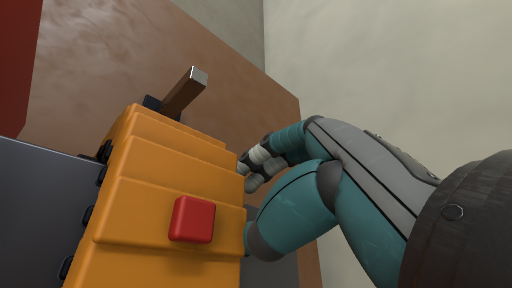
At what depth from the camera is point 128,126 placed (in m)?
0.10

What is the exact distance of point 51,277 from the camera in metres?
0.09

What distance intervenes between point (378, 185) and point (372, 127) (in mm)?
1350

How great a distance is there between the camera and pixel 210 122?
437mm

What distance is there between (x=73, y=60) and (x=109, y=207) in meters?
0.33

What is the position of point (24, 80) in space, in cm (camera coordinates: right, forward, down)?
(-16.0, 15.9, -4.4)

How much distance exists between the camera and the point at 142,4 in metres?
0.43

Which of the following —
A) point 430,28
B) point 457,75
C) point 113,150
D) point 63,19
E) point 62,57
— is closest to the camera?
point 113,150

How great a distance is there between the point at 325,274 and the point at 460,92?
105.2 centimetres

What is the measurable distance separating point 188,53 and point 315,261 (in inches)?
20.07

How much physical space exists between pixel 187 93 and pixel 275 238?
0.830ft

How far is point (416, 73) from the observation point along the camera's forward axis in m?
1.19

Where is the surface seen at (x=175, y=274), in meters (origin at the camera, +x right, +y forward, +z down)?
(-0.029, 0.082, 0.047)

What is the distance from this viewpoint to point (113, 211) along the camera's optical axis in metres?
0.07

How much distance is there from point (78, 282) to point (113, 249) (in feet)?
0.04

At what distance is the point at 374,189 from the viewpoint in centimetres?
6.1

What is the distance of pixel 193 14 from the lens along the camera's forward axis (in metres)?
1.89

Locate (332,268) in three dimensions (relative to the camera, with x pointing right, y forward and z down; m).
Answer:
(0.380, 1.143, 0.619)

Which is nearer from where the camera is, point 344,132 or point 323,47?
point 344,132

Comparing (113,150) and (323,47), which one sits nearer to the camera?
(113,150)

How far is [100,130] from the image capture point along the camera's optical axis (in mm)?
296

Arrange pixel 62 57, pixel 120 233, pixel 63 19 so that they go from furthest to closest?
pixel 63 19
pixel 62 57
pixel 120 233
